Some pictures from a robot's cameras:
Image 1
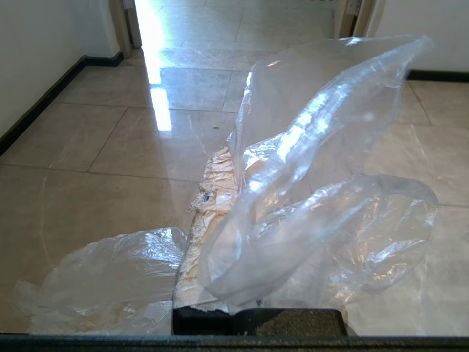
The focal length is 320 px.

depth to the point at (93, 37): 1.5m.
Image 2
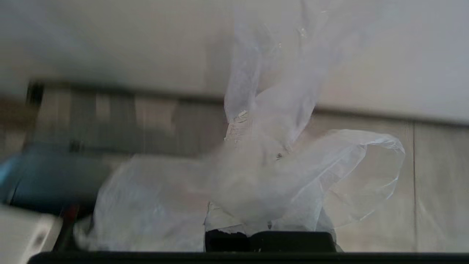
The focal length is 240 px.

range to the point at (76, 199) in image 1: 1.0m.
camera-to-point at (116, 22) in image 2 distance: 0.4m.
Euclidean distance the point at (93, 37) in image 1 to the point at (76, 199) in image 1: 1.0m.
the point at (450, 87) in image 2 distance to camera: 0.5m.
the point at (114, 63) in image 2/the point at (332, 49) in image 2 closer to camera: The point at (332, 49) in image 2.
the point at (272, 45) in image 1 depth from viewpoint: 1.8m.
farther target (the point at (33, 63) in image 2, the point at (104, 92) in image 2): The point at (104, 92) in image 2.
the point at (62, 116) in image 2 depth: 0.8m.
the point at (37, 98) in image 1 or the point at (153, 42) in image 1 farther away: The point at (153, 42) in image 1.
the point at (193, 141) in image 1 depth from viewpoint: 1.2m.
